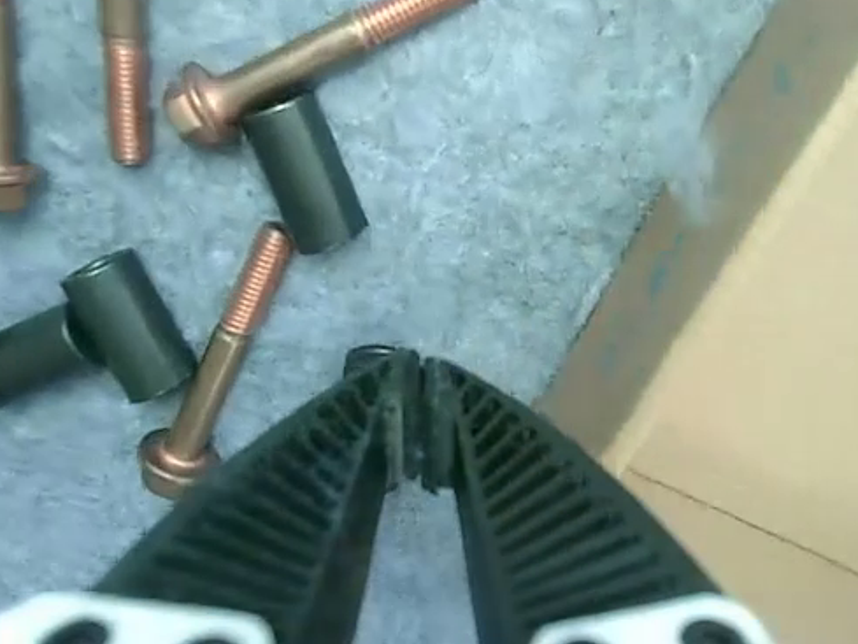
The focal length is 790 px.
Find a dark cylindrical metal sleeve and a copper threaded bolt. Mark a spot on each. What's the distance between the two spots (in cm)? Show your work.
Dark cylindrical metal sleeve: at (292, 143), depth: about 17.4 cm
Copper threaded bolt: at (202, 102), depth: about 17.2 cm
Offset in the image plane: about 2.1 cm
Depth offset = 17.4 - 17.2 = 0.2 cm
Total distance = sqrt(offset in the image plane^2 + depth offset^2) = sqrt(2.1^2 + 0.2^2) = 2.1 cm
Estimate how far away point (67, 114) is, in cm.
18.8
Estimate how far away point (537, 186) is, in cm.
19.1
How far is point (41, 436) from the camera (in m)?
0.21
